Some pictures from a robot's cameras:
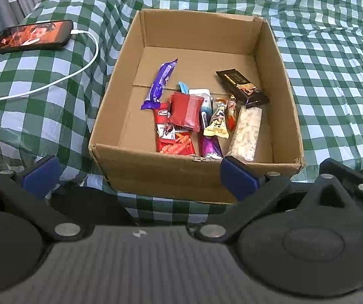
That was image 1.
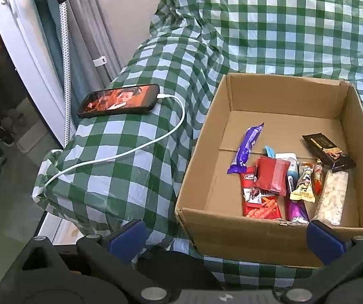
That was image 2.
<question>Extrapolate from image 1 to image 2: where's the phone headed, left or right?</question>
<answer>Right</answer>
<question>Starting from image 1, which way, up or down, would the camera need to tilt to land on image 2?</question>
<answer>Up</answer>
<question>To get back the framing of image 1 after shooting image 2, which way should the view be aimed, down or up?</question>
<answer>Down</answer>
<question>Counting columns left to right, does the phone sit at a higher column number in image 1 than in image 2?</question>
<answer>No</answer>
